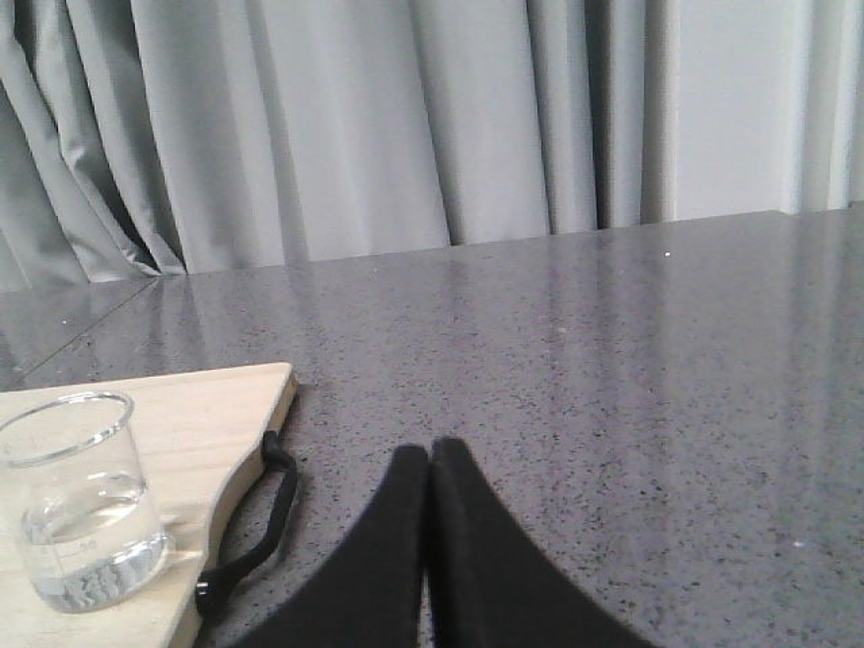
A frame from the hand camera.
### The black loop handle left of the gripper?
Yes

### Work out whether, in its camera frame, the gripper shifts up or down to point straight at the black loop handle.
down

